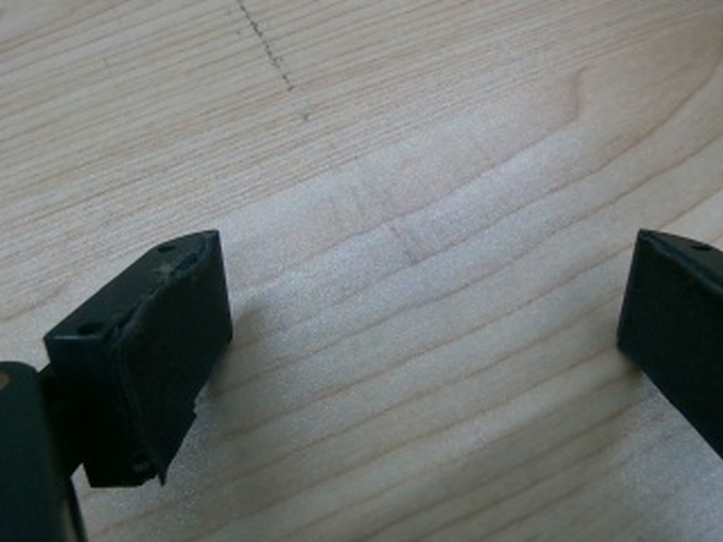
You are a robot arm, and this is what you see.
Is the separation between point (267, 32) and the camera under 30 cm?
yes
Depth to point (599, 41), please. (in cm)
13.1 cm
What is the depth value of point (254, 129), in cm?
12.3 cm
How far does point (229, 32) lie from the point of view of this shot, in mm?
138 mm
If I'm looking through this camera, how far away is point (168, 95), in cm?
12.9 cm
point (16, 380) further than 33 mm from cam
yes
